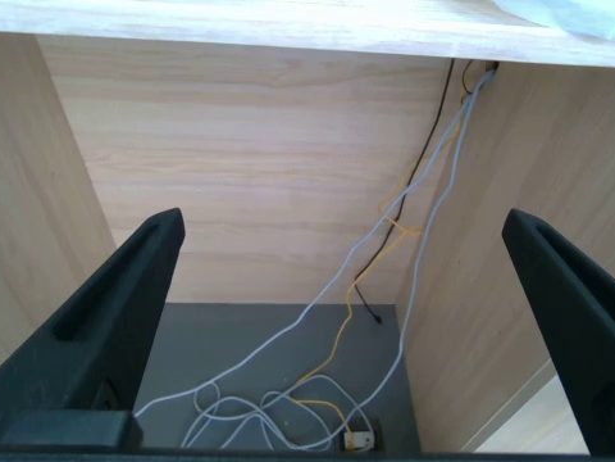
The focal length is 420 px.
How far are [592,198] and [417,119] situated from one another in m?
0.372

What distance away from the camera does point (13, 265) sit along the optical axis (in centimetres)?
61.1

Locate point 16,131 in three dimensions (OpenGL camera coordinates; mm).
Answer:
(-425, 145, -622)

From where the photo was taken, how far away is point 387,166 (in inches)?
32.97

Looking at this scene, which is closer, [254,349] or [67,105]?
[67,105]

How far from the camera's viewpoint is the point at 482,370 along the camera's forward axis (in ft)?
2.227

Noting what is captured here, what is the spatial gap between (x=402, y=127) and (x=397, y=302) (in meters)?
0.522

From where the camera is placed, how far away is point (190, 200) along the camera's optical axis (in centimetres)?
89.2

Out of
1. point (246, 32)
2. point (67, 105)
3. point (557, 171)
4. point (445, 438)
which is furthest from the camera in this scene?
point (445, 438)

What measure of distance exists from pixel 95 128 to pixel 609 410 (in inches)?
33.24

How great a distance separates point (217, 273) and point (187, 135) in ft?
1.321

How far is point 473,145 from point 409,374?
58.6 centimetres

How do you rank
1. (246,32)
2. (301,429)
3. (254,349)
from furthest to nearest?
(254,349) → (301,429) → (246,32)

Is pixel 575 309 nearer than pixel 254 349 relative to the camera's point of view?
Yes

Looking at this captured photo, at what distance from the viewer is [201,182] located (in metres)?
0.859

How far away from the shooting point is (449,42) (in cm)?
22.2

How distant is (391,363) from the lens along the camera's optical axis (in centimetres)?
105.2

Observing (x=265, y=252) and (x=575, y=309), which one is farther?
(x=265, y=252)

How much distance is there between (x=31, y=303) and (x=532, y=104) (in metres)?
0.788

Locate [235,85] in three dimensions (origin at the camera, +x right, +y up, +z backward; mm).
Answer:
(-121, 244, -717)

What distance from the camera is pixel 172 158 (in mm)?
818

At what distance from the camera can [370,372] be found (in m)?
1.037

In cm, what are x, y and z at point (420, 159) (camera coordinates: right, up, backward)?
(22.3, 13.7, -81.9)
